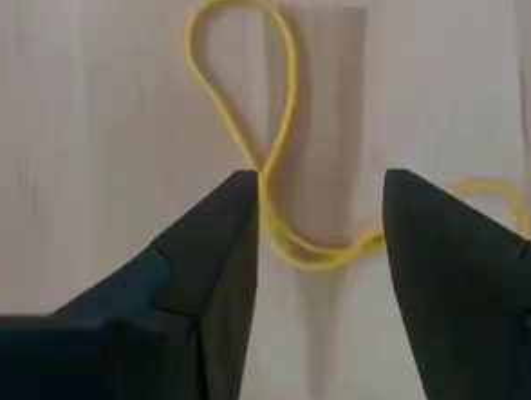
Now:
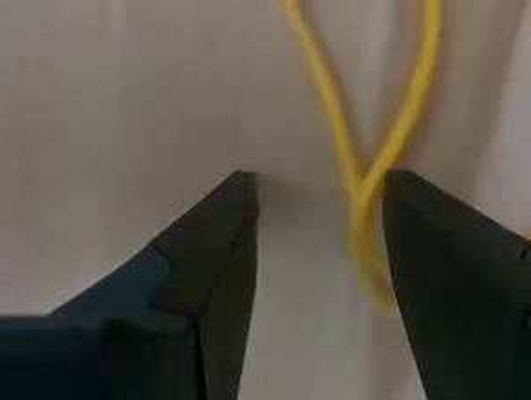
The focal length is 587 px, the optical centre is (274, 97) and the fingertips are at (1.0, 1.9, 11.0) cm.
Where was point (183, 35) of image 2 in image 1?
[124, 93]
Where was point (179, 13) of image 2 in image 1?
[120, 80]
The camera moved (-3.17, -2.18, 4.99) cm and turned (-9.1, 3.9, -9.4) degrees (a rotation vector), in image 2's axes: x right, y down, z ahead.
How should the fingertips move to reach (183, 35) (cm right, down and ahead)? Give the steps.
Same point in image 1: (124, 93)
Lens distortion: small
Without the rotation = (124, 93) rotated by (9.1, -3.9, 9.4) degrees = (88, -31)
Shift in x = 88 − 183 = -95 px
Pixels from centre = 88 − 274 = -186 px
Depth = (focal length × move right − pixels from centre × move ahead) ÷ shift = (587 × (-3.17) − (-186) × 4.99) ÷ (-95) = (-1860.79 − (-928.14)) ÷ (-95) = -932.65 ÷ (-95) = 9.8 cm
Right of the camera = (x − centre x) × depth ÷ focal length = (183 − 274) × 9.8 ÷ 587 = -1.5 cm
Down from the camera = (y − centre y) × depth ÷ focal length = (35 − 97) × 9.8 ÷ 587 = -1.0 cm
From the fingertips = (right, down, depth) − fingertips = (-1.5, -1.0, 9.8) − (1.0, 1.9, 11.0) = (-2.5, -2.9, -1.2) cm
Between the fingers? no
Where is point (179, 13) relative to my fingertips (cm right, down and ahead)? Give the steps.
Same point in image 1: (120, 80)
Lens distortion: small
Without the rotation = (120, 80) rotated by (9.1, -3.9, 9.4) degrees = (86, -45)
Shift in x = 86 − 179 = -93 px
Pixels from centre = 86 − 274 = -188 px
Depth = (focal length × move right − pixels from centre × move ahead) ÷ shift = (587 × (-3.17) − (-188) × 4.99) ÷ (-93) = (-1860.79 − (-938.12)) ÷ (-93) = -922.67 ÷ (-93) = 9.9 cm
Right of the camera = (x − centre x) × depth ÷ focal length = (179 − 274) × 9.9 ÷ 587 = -1.6 cm
Down from the camera = (y − centre y) × depth ÷ focal length = (13 − 97) × 9.9 ÷ 587 = -1.4 cm
From the fingertips = (right, down, depth) − fingertips = (-1.6, -1.4, 9.9) − (1.0, 1.9, 11.0) = (-2.6, -3.3, -1.1) cm
Between the fingers? no
